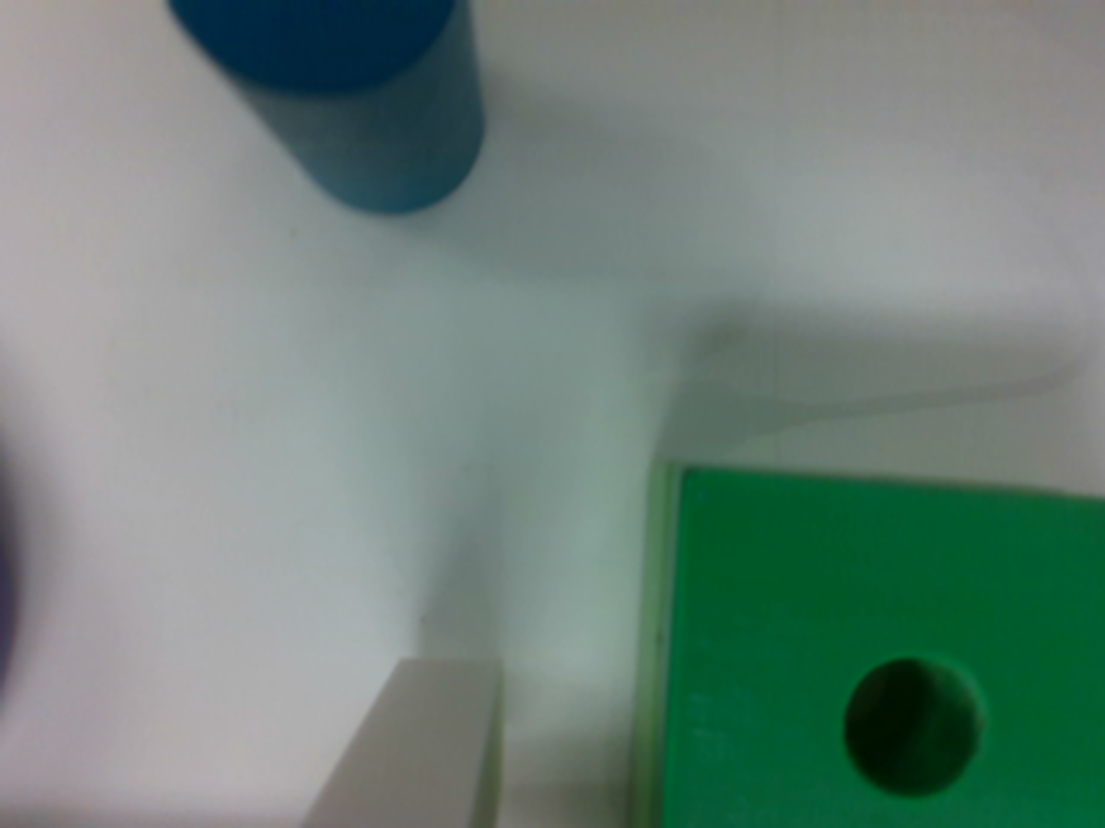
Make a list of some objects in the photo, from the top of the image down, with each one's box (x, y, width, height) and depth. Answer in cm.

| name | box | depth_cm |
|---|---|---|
| blue cylinder | [169, 0, 314, 214] | 10.6 |
| green block with hole | [632, 469, 473, 359] | 13.0 |

